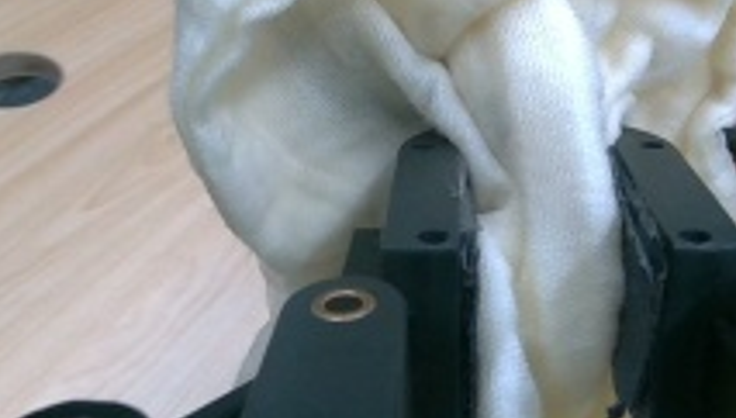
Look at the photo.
The cloth at (437, 8) — depth, in cm? A rough figure will do. 10 centimeters.
At what distance from the camera does the point at (627, 340) appear, in cm? A rough figure will do. 9 centimeters.
The point at (651, 247) is how far from the camera, in cm? A rough figure will do. 8 centimeters.
Would the point at (630, 209) be farther from the viewpoint than the point at (101, 354)? Write 1 for yes and 0 for no. 0
Using depth, how far is the point at (561, 312) from the cloth at (437, 8), in cm? A rough figure will do. 4 centimeters.
